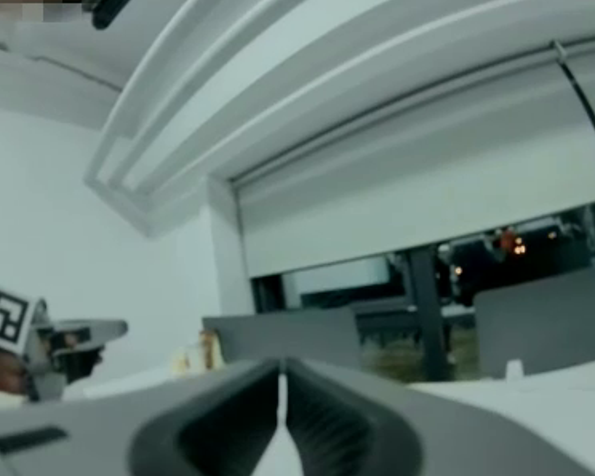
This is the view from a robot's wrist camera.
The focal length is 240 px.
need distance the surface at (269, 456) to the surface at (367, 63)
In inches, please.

48.9 inches

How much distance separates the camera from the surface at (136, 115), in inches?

74.4 inches

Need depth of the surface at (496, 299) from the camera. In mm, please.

499 millimetres

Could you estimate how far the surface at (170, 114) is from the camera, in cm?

103.6 centimetres

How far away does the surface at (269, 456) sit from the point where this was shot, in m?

0.407 metres

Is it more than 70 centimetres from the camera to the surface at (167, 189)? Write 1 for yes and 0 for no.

1

